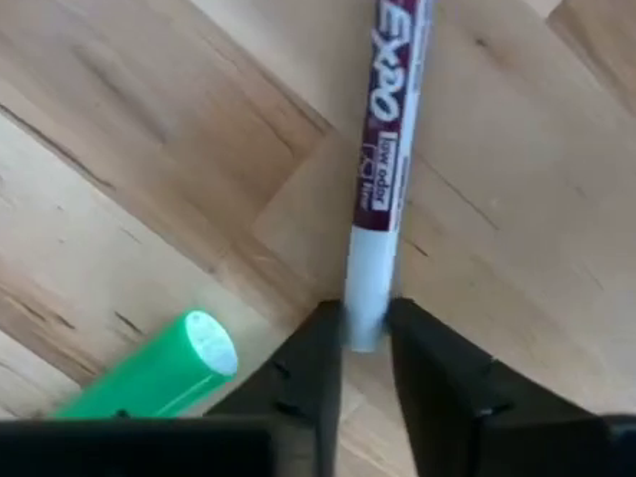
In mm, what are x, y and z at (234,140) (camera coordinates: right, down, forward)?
(-17, -20, 96)

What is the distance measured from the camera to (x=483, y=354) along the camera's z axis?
0.076 meters

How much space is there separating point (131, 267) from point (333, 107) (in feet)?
0.186

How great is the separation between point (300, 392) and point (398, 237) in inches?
1.89

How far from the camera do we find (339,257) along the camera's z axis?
0.339 feet

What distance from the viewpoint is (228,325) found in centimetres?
10.8

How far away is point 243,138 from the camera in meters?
0.096

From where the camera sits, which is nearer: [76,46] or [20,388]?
[76,46]

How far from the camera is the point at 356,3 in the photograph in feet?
0.292

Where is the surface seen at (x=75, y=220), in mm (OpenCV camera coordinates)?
(-53, -4, 101)

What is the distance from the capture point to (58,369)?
0.111 m

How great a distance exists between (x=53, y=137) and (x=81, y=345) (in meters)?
0.048

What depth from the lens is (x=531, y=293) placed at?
106mm

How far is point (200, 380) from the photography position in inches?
4.08

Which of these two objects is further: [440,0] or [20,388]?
[20,388]

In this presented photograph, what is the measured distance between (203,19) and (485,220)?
2.80 inches

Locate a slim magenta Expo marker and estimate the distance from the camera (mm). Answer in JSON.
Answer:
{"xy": [382, 140], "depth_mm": 85}

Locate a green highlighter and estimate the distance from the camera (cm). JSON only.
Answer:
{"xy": [152, 368], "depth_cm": 10.3}
